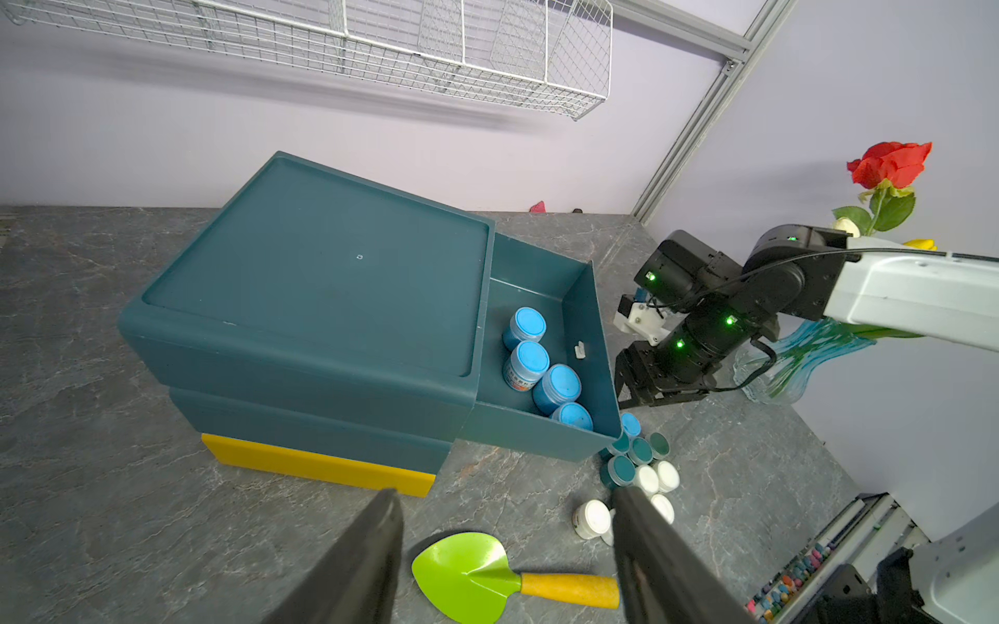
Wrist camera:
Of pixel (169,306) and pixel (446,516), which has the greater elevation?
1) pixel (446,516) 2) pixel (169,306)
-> 2)
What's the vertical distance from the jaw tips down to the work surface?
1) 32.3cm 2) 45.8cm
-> 1)
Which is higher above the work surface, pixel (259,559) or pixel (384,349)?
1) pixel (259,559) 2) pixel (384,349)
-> 2)
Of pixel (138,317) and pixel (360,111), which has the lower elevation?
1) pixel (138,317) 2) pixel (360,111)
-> 2)
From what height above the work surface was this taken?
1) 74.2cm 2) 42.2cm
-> 2)
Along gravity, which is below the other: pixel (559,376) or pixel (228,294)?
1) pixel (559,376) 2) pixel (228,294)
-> 1)
